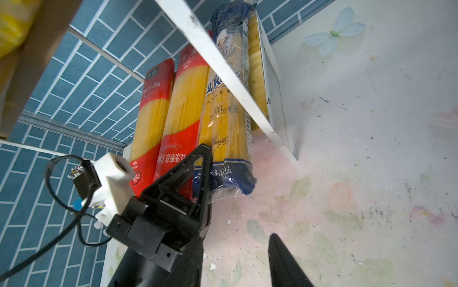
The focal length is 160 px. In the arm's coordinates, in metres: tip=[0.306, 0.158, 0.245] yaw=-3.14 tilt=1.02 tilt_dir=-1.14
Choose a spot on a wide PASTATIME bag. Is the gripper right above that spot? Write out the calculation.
Wide PASTATIME bag: at (158, 85)
Going straight down, the gripper lands at: (308, 230)
Gap right in the picture: about -0.207 m
Gap up in the picture: about 0.248 m
Picture right, in the arm's axes = (cos(yaw), sin(yaw)) = (cos(-3.14), sin(-3.14)) = (-1.000, -0.002)
Picture up, in the arm's axes = (-sin(yaw), cos(yaw)) = (0.002, -1.000)
Move = gap right * picture right + gap up * picture up = -0.207 * (-1.000, -0.002) + 0.248 * (0.002, -1.000) = (0.207, -0.248) m
Goal = tip + move = (0.306, 0.158) + (0.207, -0.248) = (0.513, -0.090) m
Distance to move = sqrt(0.207^2 + (-0.248)^2) = 0.323 m
Lined up (within 0.02 m)? 0.323 >= 0.02, so no
